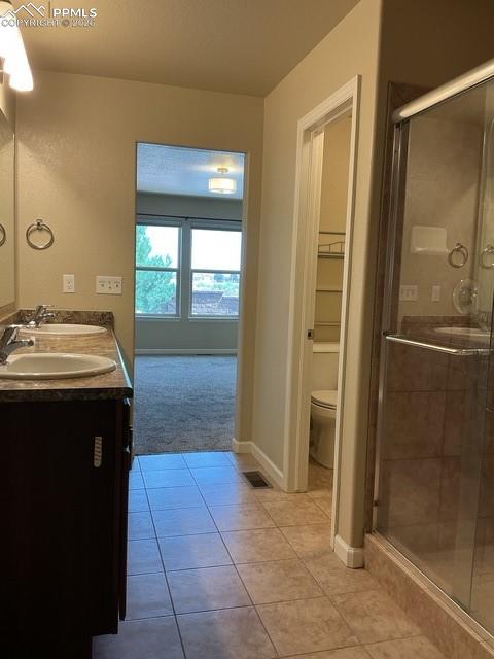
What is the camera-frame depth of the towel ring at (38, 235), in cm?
338.5
